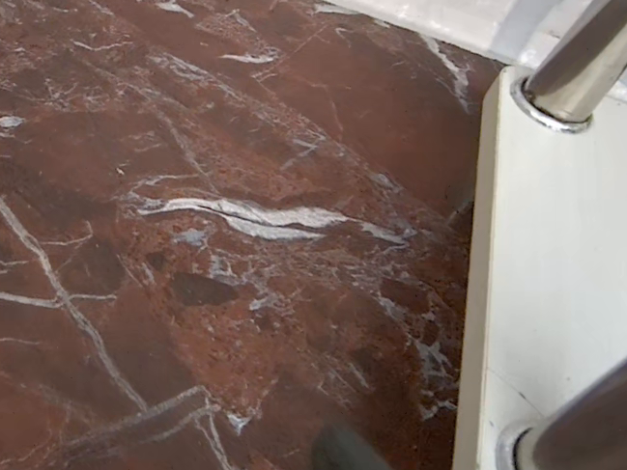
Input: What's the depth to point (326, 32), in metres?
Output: Depth: 0.427 m.
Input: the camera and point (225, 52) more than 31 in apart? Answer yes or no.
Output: no
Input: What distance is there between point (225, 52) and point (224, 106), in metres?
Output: 0.044 m
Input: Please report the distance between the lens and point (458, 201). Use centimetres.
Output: It's 37.5 cm away.
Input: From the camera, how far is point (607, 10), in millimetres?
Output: Roughly 290 mm.
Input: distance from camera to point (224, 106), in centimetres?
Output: I'd say 36.0 cm.
